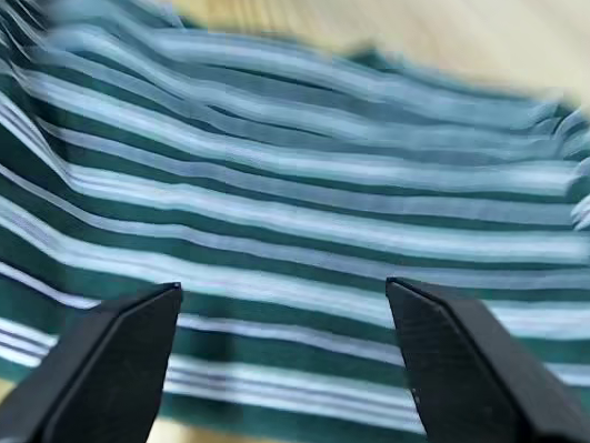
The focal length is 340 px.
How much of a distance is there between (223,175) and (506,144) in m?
0.160

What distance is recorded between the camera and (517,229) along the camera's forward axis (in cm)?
16.5

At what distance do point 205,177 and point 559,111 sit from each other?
0.219 meters

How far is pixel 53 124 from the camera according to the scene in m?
0.162

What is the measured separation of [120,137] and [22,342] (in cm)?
9.8

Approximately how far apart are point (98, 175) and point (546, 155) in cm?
23.4

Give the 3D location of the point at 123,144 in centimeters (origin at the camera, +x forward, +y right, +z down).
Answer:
(16.4, -8.1, -3.6)

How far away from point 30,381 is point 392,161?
0.559 feet

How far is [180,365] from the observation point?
11.6 centimetres

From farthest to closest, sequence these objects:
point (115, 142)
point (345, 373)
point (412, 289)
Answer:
point (115, 142)
point (345, 373)
point (412, 289)

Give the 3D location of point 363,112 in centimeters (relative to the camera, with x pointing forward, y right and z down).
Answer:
(20.2, 4.0, -6.3)

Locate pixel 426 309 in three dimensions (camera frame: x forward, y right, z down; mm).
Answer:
(73, 29, 19)

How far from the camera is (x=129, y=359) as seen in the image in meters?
0.068

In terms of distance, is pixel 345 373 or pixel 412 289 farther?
pixel 345 373

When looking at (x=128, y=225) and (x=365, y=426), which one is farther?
(x=128, y=225)

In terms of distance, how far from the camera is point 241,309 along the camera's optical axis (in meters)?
0.129

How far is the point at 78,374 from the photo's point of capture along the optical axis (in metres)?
0.055

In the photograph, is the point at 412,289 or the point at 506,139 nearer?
the point at 412,289

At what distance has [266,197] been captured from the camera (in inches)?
6.38

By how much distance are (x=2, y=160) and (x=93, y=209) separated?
36mm

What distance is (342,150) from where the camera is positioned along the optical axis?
18.3cm

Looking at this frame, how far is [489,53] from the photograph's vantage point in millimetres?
262

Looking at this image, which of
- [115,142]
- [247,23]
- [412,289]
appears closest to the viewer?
[412,289]
